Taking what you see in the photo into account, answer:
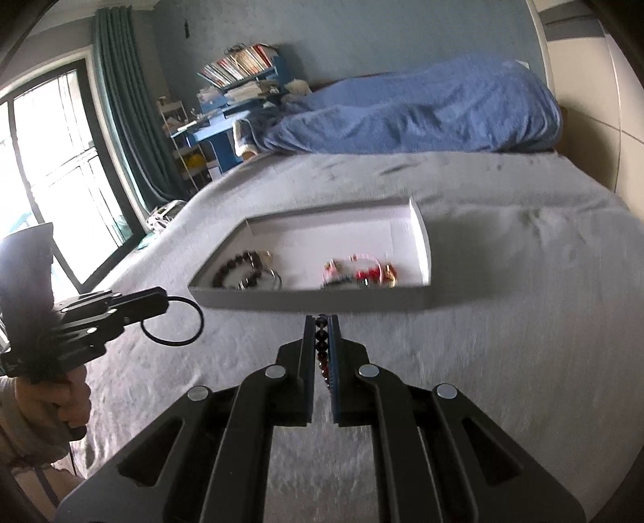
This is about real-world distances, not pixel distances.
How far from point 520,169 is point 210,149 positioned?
2.268 m

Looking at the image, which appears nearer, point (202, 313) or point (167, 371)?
point (167, 371)

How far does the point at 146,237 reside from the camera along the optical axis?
5.564 feet

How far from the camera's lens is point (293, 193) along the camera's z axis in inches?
23.05

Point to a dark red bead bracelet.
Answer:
(320, 342)

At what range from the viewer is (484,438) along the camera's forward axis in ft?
0.144

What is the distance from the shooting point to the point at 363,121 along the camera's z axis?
2.696ft

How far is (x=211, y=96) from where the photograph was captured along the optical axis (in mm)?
1471

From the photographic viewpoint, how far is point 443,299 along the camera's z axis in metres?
0.227

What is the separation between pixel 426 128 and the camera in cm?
72.1

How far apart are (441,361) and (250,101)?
144.9 cm

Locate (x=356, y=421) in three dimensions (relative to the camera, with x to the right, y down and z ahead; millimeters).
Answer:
(11, 48, 64)

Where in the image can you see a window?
[52,181]

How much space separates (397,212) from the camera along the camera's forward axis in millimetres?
360

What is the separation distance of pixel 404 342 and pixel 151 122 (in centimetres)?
236.4

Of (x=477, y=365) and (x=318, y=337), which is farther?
(x=477, y=365)

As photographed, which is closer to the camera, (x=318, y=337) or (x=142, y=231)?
(x=318, y=337)

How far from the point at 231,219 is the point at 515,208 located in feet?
1.967

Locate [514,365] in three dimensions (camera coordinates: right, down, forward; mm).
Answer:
(162, 84, 146)

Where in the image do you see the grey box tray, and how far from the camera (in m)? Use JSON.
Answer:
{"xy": [314, 300], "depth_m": 0.245}
